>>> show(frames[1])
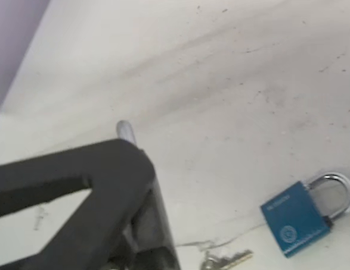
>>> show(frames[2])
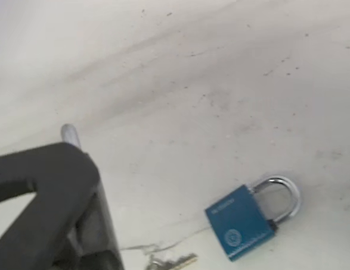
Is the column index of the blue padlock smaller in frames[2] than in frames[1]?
Yes.

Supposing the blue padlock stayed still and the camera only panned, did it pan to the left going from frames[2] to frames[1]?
Yes.

